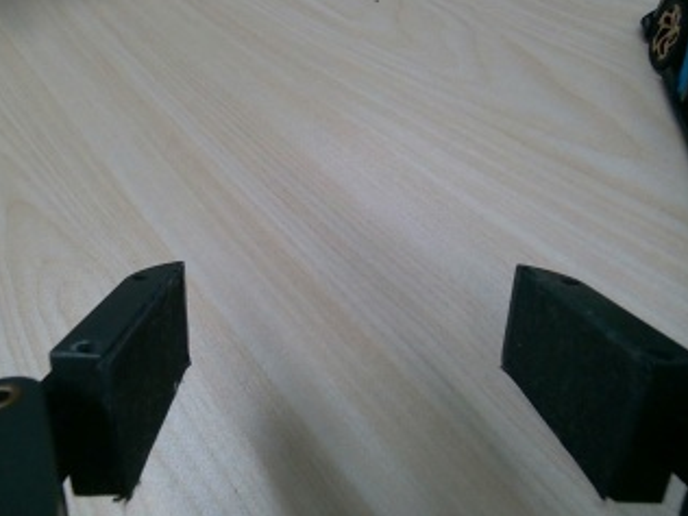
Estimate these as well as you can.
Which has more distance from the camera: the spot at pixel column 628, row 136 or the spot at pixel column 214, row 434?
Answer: spot at pixel column 628, row 136
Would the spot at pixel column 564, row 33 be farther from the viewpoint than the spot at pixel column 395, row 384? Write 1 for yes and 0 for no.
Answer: 1
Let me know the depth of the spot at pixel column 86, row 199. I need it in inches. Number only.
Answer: 6.6
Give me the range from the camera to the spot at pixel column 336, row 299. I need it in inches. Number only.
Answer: 5.5
